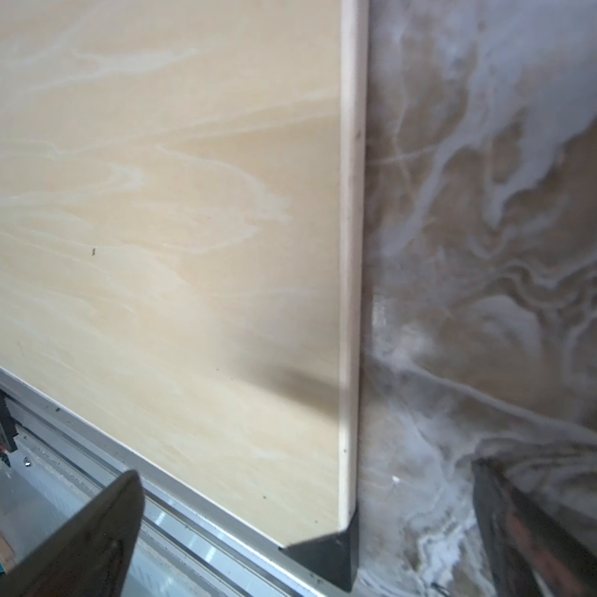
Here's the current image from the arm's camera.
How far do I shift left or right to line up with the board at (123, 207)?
7.3 cm left.
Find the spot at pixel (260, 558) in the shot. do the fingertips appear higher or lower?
Higher.
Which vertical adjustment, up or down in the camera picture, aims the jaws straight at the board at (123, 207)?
Up.
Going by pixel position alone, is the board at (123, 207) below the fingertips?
No.
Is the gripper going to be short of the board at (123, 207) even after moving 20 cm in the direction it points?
No.
